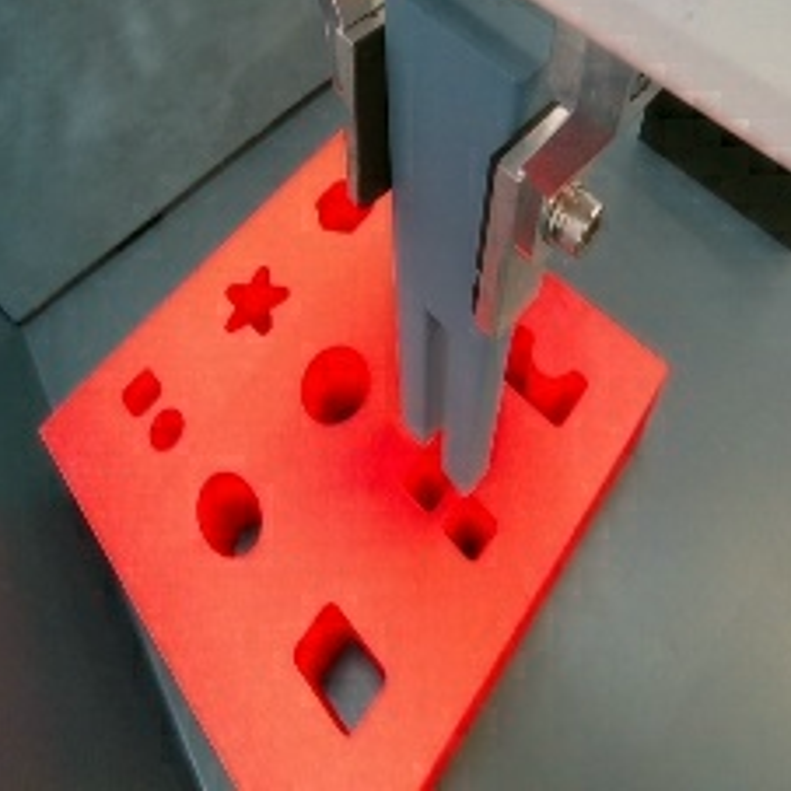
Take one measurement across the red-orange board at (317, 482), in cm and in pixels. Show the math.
Physical size: about 23.7 cm
Edges: (116, 353), (526, 616)
Size in pixels = sqrt((526 - 116)^2 + (616 - 353)^2) = 487 px
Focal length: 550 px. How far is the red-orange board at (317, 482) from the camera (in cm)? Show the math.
Depth = focal length * physical size / size in pixels = 550 * 23.7 / 487 = 26.8 cm
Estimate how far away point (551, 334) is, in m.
0.28
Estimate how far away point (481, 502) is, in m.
0.25
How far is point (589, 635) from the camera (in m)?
0.27
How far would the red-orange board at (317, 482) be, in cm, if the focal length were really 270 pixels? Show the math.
Depth = focal length * physical size / size in pixels = 270 * 23.7 / 487 = 13.1 cm
